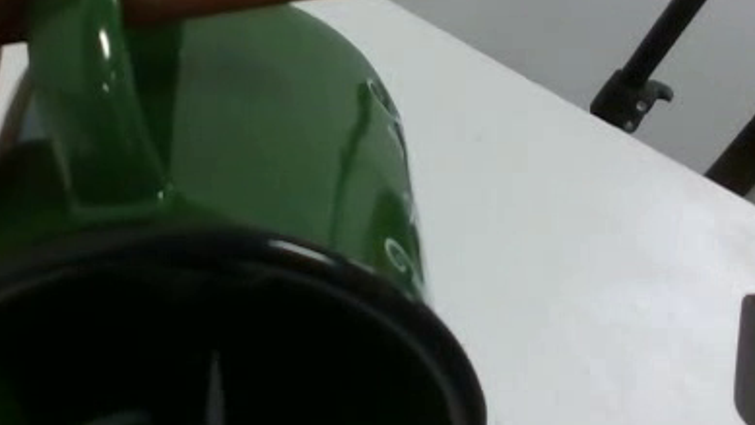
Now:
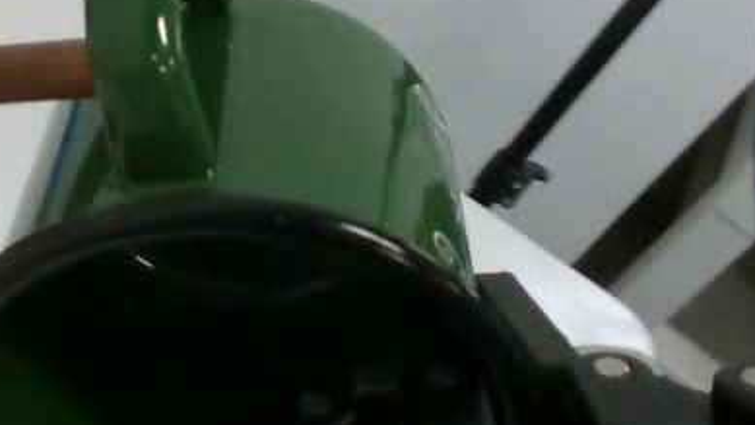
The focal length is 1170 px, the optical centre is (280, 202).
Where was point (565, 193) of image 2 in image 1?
[679, 115]
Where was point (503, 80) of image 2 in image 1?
[605, 1]
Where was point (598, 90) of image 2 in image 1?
[710, 1]
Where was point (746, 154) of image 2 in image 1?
out of view
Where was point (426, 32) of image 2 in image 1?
out of view
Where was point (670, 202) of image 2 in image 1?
out of view
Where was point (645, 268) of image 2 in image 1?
out of view
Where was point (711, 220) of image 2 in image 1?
out of view
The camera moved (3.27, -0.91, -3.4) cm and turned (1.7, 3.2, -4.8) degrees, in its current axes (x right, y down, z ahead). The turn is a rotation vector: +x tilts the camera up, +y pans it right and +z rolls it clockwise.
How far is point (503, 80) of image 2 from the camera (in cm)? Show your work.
Match in image 1: (605, 1)
Lens distortion: small
Without the rotation = (605, 1) rotated by (-1.7, -3.2, 4.8) degrees = (548, 64)
Parallax in x = 548 - 503 = 45 px
Pixels from centre = 548 - 280 = 268 px
Depth = (focal length · move right - pixels from centre · move ahead) / parallax = (1170 · 3.27 - 268 · (-3.4)) / 45 = (3825.9 - (-911.2)) / 45 = 4737.1 / 45 = 105.3 cm
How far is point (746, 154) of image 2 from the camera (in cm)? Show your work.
Match in image 1: out of view, so can't triangulate
Estimated depth ≈ 104.9 cm
